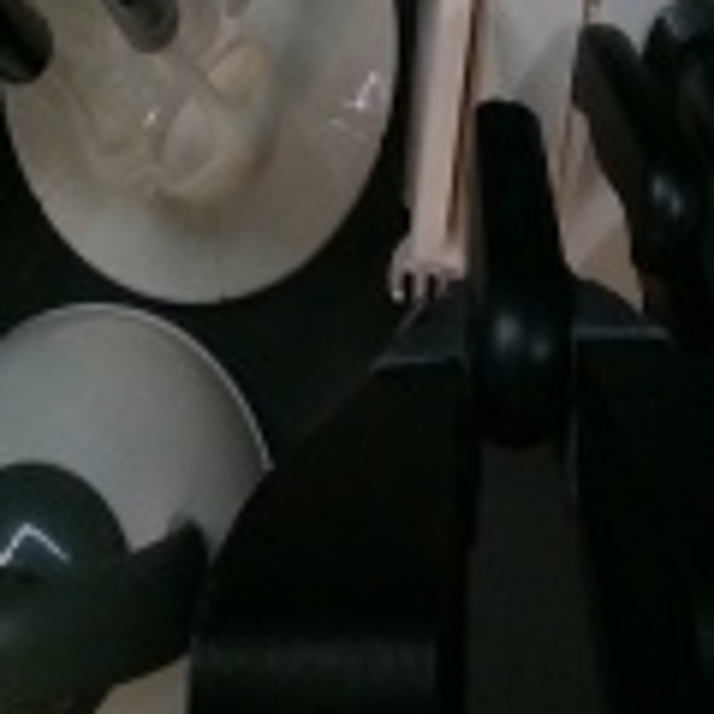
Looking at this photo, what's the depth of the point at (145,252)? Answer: 30.5 centimetres.
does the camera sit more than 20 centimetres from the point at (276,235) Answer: Yes.
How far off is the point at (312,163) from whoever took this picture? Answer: 30.2 centimetres.
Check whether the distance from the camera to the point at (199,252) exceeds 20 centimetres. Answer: Yes.
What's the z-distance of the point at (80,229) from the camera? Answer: 30.7 centimetres.
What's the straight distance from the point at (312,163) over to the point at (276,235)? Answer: 2.1 centimetres.
